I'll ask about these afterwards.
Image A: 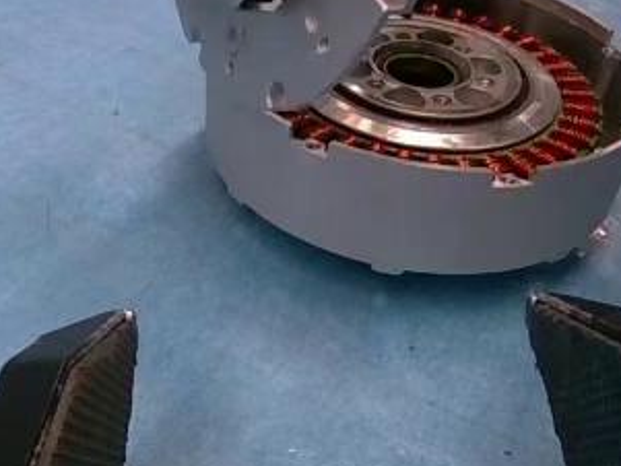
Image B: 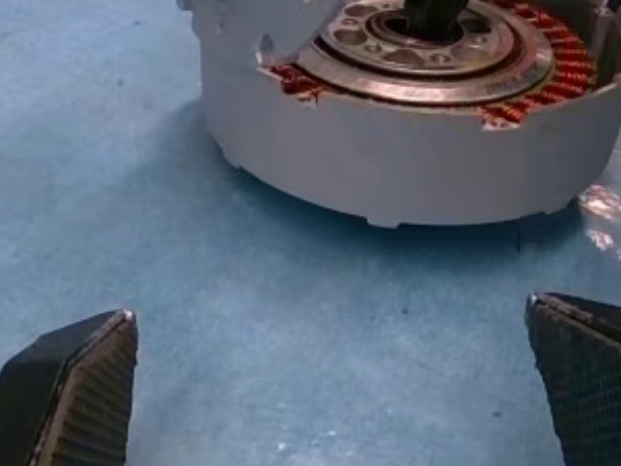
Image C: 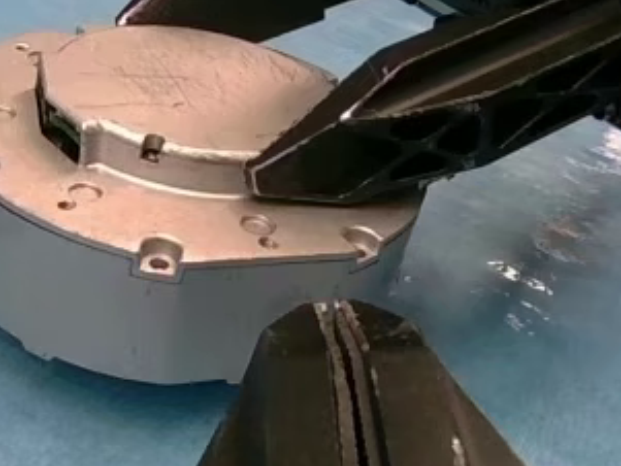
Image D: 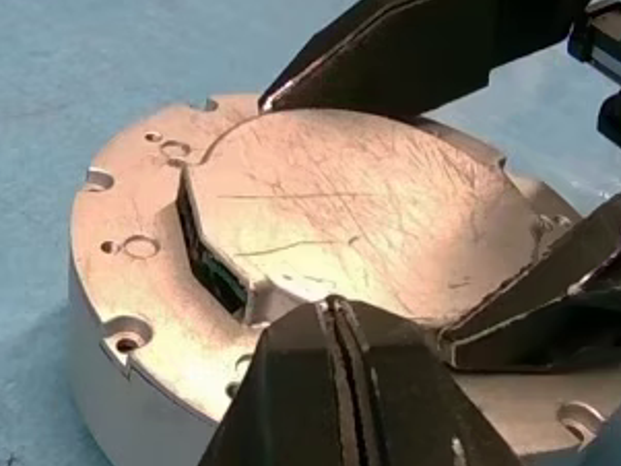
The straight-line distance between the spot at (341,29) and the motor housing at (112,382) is 7.6 centimeters.
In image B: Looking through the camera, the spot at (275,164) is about 15.1 centimeters away.
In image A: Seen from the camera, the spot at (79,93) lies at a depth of 20.1 centimeters.
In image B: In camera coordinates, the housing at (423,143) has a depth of 13.9 centimeters.
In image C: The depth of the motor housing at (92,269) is 11.4 centimeters.
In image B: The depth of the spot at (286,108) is 14.3 centimeters.
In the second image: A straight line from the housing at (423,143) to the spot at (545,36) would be 5.8 centimeters long.
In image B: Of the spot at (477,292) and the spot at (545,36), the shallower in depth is the spot at (477,292).
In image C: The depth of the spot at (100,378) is 14.1 centimeters.
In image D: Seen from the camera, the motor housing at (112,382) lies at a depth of 10.6 centimeters.
